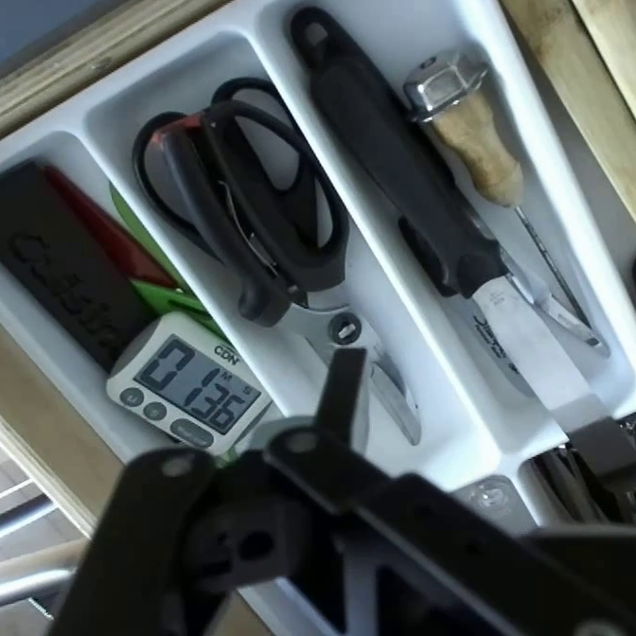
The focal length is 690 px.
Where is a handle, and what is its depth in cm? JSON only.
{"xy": [463, 126], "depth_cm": 32.4}
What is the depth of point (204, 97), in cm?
32.2
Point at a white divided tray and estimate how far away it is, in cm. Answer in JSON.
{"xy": [412, 3], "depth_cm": 31.5}
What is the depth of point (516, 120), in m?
0.327
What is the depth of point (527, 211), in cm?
36.0
